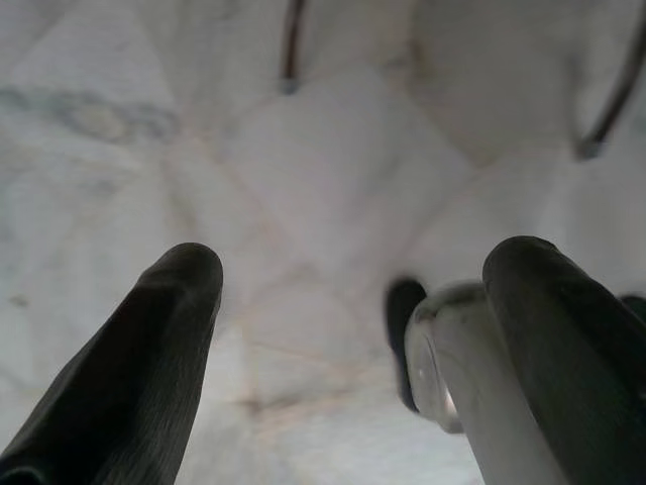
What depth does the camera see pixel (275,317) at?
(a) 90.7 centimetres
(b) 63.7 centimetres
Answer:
b
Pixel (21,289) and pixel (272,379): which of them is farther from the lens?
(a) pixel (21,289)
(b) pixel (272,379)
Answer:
a
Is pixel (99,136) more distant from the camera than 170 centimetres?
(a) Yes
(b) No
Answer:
b
